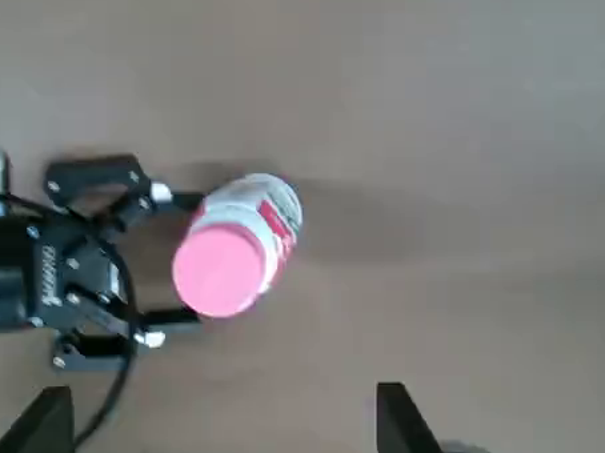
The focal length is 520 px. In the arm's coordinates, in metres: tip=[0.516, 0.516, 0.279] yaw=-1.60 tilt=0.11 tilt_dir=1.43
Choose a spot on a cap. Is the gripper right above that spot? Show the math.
Cap: at (217, 269)
Going straight down, the gripper lands at: (285, 241)
Error right in the image ≈ -0.016 m
Error up in the image ≈ 0.022 m (measured in the arm's xy plane; from this camera angle, the point appears below the landing spot)
Image right, in the arm's axes = (cos(yaw), sin(yaw)) = (cos(-1.60), sin(-1.60)) = (-0.029, -1.000)
Image up, in the arm's axes = (-sin(yaw), cos(yaw)) = (1.000, -0.029)
Move = error right × image right + error up × image up = -0.016 × (-0.029, -1.000) + 0.022 × (1.000, -0.029) = (0.022, 0.015) m
New position = tip + move = (0.516, 0.516) + (0.022, 0.015) = (0.538, 0.531) m
Distance to move = √(0.022² + 0.015²) = 0.027 m
Lined up (within 0.02 m)? 0.027 ≥ 0.02, so no
